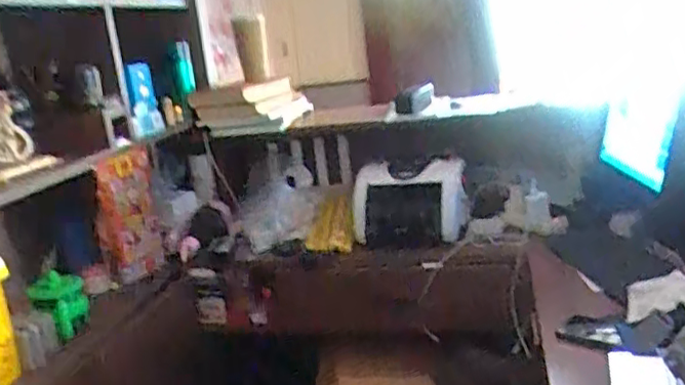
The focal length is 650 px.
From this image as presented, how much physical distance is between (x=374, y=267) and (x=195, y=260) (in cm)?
44.3

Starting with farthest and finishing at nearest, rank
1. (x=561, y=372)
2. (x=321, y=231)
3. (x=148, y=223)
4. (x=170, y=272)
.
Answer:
(x=321, y=231)
(x=170, y=272)
(x=148, y=223)
(x=561, y=372)

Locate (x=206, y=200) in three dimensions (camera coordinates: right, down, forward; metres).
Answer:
(-0.385, 0.022, 1.837)

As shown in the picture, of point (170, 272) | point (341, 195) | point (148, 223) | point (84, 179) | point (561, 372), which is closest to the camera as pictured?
point (561, 372)

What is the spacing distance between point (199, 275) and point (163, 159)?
0.34m

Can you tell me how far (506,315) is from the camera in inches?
57.69

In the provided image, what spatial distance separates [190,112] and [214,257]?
40.7 cm

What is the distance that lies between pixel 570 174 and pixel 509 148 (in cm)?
16.4

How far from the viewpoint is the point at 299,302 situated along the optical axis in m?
1.67

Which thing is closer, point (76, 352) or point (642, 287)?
point (642, 287)

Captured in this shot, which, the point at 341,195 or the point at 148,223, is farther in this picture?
the point at 341,195

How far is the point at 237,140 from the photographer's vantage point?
186.4 cm

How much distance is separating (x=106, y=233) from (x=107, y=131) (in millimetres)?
245

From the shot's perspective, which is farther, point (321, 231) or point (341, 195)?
point (341, 195)

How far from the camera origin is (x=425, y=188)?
162.3 cm

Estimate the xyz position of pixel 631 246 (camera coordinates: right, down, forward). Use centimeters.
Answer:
(57.5, 10.7, 128.9)

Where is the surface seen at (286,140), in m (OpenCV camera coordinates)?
(-0.163, -0.151, 1.889)

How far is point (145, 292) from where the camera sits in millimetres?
1592

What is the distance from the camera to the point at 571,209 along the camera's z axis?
5.156ft

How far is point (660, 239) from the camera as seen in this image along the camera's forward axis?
122.7 cm

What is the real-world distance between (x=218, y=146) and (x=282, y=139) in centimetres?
18.3

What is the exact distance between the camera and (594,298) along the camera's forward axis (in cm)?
115.6

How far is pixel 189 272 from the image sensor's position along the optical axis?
1.59 m
